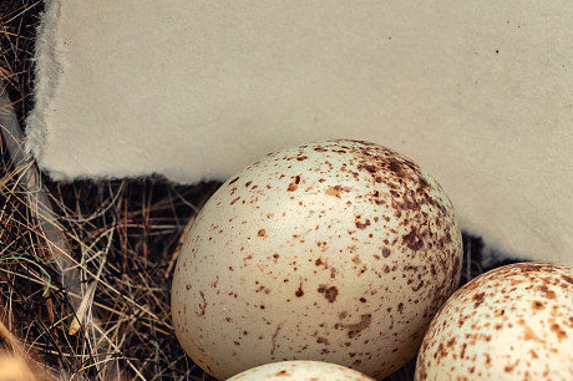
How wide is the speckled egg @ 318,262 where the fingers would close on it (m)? 0.014 meters
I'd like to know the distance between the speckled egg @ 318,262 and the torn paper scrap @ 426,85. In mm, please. 17 millimeters
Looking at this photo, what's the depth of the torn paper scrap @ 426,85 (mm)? 85 millimeters
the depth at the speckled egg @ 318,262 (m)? 0.075 meters
